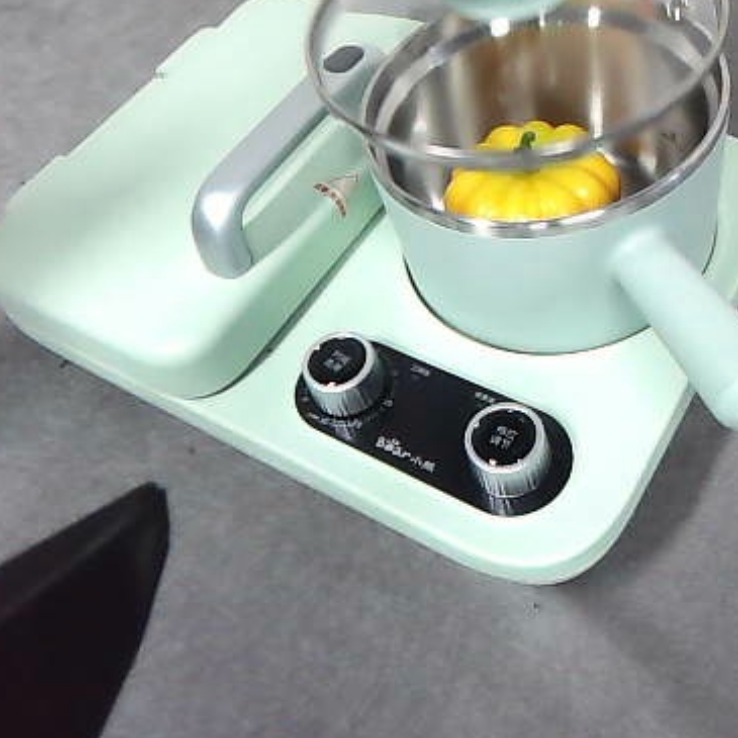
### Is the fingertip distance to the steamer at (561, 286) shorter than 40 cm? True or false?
True.

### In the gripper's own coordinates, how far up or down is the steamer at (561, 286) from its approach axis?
Down: 5.8 cm.

